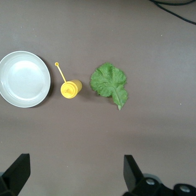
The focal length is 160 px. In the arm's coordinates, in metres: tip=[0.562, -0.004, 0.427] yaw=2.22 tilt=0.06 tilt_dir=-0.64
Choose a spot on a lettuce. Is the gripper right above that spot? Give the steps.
Lettuce: pixel (111, 83)
Going straight down, the gripper lands at: (91, 101)
Gap right in the image ≈ 0.070 m
Gap up in the image ≈ 0.065 m
Image right, in the arm's axes = (cos(yaw), sin(yaw)) = (cos(2.22), sin(2.22)) = (-0.605, 0.797)
Image up, in the arm's axes = (-sin(yaw), cos(yaw)) = (-0.797, -0.605)
Move = gap right × image right + gap up × image up = 0.070 × (-0.605, 0.797) + 0.065 × (-0.797, -0.605) = (-0.094, 0.016) m
Goal = tip + move = (0.562, -0.004) + (-0.094, 0.016) = (0.468, 0.012) m
Length of the move = √((-0.094)² + 0.016²) = 0.095 m
Lined up (within 0.02 m)? 0.095 ≥ 0.02, so no
